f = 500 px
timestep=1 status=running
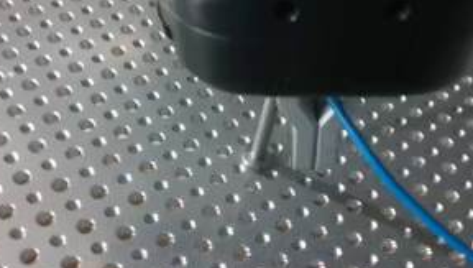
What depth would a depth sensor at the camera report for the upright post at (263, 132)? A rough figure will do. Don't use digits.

Two hundred sixty-nine millimetres.

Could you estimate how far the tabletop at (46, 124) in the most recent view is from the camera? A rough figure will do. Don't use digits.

Two hundred ninety-four millimetres.

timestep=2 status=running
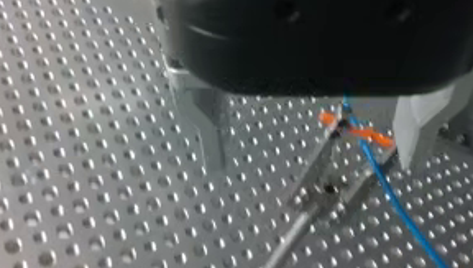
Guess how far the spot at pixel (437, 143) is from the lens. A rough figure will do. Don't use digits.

Four hundred seventy-three millimetres.

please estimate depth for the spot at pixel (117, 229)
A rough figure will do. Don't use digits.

Three hundred twenty-one millimetres.

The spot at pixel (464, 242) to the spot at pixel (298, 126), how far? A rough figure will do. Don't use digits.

One hundred sixty-eight millimetres.

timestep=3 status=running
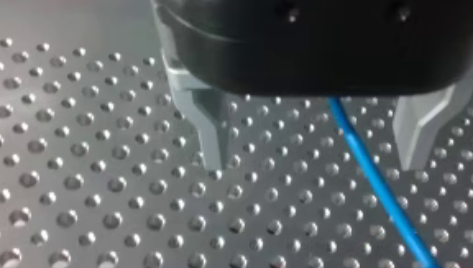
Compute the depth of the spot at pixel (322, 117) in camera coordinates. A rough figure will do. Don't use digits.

Three hundred sixteen millimetres.

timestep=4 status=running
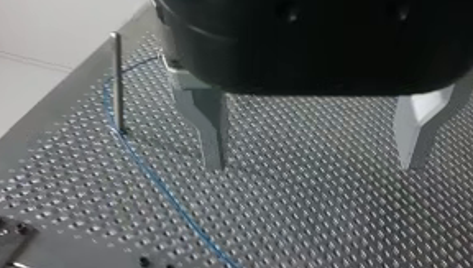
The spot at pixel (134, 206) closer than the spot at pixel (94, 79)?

Yes.

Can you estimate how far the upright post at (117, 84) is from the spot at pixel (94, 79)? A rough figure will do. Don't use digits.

One hundred sixty millimetres.

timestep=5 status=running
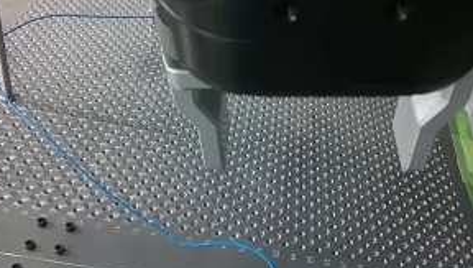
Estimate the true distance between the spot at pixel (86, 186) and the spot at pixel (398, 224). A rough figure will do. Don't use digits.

Three hundred ninety millimetres.

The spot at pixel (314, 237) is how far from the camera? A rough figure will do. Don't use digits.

Five hundred ninety-six millimetres.

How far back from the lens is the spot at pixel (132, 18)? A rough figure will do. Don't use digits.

Nine hundred twenty-four millimetres.

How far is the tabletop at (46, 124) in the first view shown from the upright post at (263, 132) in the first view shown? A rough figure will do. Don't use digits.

One hundred twenty-four millimetres.

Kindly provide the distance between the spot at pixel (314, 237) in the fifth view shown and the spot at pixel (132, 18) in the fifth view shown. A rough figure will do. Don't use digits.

Five hundred forty-six millimetres.

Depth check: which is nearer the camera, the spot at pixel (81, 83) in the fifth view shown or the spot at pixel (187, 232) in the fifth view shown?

The spot at pixel (187, 232) in the fifth view shown.

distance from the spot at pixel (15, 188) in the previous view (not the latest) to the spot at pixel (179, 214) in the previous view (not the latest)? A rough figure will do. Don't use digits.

One hundred ninety-seven millimetres.

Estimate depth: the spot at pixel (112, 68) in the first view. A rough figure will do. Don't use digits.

Three hundred twenty-one millimetres.

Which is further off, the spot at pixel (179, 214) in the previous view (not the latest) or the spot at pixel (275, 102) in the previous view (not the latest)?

The spot at pixel (275, 102) in the previous view (not the latest).

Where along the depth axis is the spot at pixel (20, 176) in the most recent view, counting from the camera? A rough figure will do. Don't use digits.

Six hundred four millimetres.

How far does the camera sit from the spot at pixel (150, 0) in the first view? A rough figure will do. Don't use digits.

Three hundred fifty-nine millimetres.

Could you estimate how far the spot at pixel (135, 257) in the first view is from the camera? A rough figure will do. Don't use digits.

Two hundred fifty-seven millimetres.

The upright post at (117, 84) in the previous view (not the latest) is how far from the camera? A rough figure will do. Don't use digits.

Six hundred sixty-nine millimetres.

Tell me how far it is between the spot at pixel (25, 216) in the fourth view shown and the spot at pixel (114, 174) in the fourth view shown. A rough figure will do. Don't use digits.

One hundred thirteen millimetres.

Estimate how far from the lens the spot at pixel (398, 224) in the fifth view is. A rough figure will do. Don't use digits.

Six hundred thirty millimetres.

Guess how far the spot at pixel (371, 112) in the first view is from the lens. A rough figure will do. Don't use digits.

Three hundred twenty-four millimetres.

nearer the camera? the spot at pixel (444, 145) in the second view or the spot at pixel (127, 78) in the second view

The spot at pixel (127, 78) in the second view.

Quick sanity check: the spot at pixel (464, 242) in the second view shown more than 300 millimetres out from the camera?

Yes.

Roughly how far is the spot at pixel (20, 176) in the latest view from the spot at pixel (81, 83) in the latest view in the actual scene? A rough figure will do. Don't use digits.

Two hundred millimetres.

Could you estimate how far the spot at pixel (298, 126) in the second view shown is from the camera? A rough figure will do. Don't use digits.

Four hundred thirty-two millimetres.

